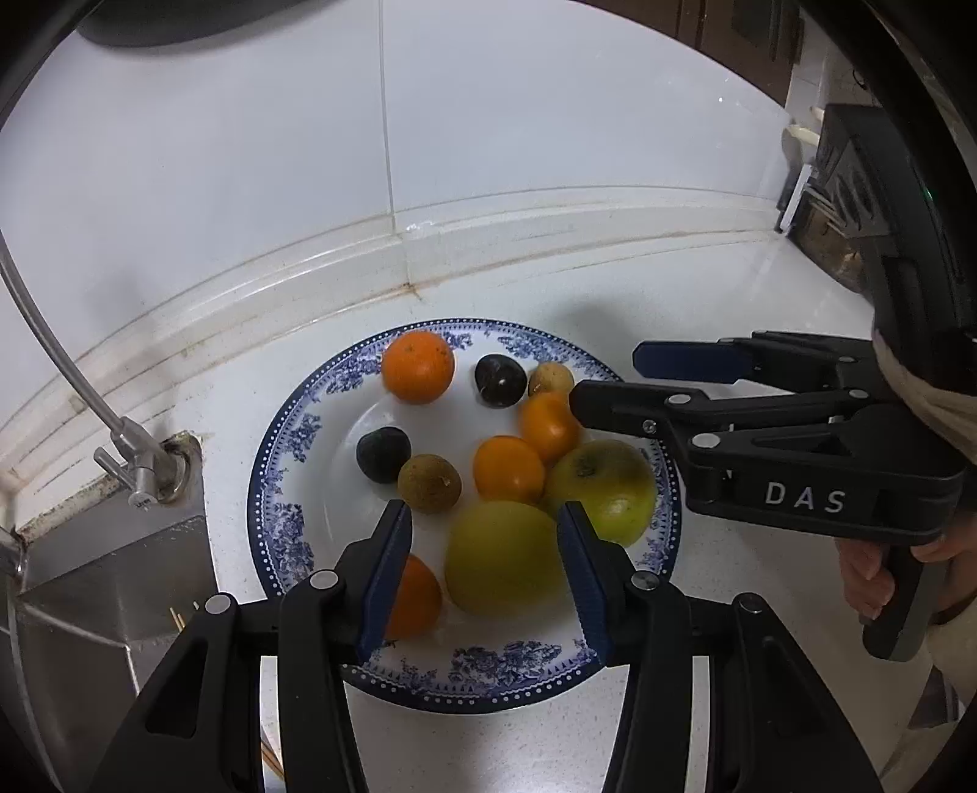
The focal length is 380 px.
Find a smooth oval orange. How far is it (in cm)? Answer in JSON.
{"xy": [419, 359], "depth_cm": 19.0}
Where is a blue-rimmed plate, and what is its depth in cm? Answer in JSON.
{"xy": [310, 499], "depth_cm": 16.6}
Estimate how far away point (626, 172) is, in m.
0.30
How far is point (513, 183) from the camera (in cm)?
26.6
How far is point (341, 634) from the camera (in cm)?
6.3
